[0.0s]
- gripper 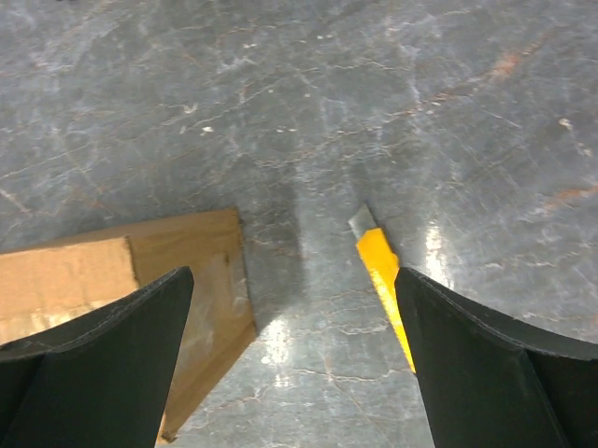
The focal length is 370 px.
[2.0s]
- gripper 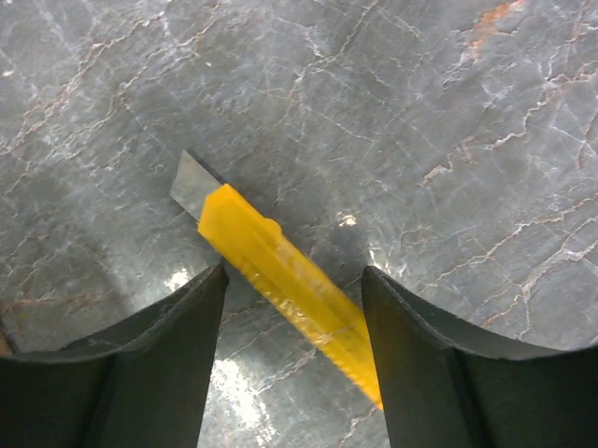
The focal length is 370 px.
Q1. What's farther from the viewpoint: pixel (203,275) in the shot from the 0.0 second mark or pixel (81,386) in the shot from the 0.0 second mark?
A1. pixel (203,275) in the shot from the 0.0 second mark

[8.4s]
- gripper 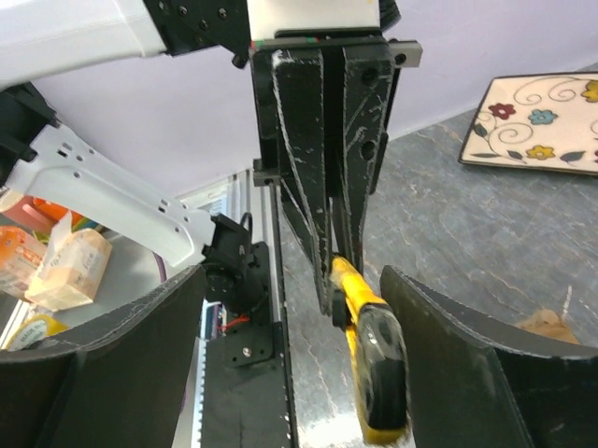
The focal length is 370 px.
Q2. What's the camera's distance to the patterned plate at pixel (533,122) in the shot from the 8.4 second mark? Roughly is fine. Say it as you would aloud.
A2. twenty-one inches

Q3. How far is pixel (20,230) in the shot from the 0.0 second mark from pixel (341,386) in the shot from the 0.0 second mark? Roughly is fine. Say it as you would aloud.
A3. fourteen inches

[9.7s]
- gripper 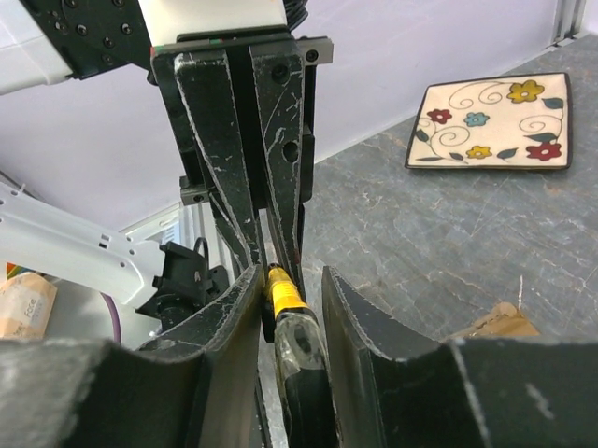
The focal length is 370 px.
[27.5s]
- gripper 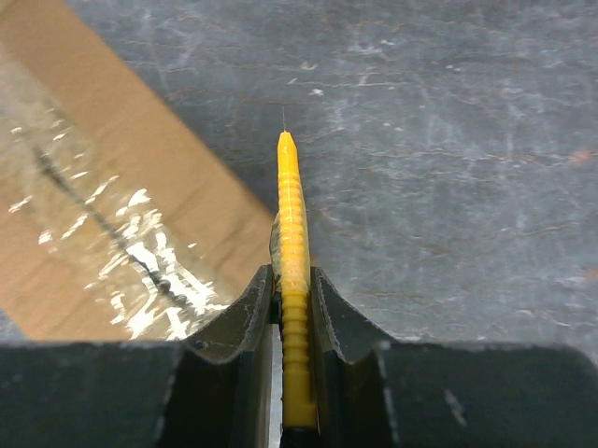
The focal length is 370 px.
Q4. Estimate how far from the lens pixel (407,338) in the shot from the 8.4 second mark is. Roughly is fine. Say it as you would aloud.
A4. four inches

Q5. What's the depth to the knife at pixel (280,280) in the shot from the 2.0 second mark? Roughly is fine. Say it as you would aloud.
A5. six inches

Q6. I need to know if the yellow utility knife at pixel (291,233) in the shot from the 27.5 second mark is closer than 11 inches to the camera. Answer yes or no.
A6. yes

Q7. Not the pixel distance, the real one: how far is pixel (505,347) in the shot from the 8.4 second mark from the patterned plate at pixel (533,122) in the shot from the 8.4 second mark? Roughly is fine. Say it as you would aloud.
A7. twenty-four inches

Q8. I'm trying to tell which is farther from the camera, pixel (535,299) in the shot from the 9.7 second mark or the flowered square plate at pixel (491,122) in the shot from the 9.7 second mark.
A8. the flowered square plate at pixel (491,122) in the shot from the 9.7 second mark

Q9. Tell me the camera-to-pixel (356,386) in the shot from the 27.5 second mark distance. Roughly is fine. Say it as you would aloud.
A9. two inches

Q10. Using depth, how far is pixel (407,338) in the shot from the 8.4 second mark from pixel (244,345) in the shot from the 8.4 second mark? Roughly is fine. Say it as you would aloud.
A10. sixteen inches

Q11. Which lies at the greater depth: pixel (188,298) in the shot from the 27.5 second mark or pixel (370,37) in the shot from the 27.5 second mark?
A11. pixel (370,37) in the shot from the 27.5 second mark

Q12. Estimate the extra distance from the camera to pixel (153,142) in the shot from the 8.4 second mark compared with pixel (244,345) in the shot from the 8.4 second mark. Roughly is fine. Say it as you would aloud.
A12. eight inches

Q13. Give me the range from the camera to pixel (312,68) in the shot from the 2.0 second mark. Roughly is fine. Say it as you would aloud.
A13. six inches

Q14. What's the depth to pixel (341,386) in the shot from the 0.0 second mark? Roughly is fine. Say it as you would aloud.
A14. twelve inches

